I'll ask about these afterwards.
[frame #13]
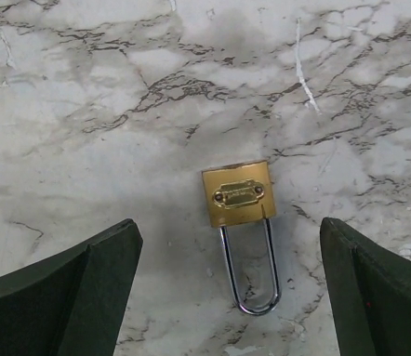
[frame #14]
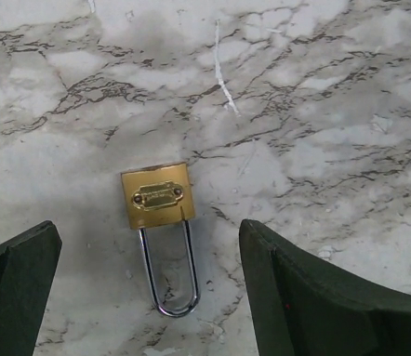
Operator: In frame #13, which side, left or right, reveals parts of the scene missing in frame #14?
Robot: left
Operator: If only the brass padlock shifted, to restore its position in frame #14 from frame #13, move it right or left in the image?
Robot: left
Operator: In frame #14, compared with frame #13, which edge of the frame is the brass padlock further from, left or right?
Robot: right
